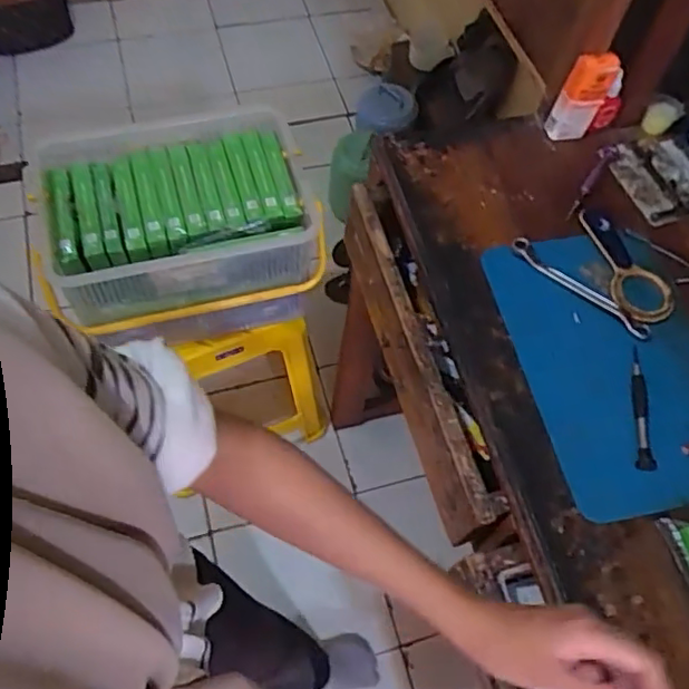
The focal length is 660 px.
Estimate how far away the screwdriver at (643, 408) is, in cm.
62.0
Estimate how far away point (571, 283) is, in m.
0.673
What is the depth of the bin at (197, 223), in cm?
93.0
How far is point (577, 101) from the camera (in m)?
0.743
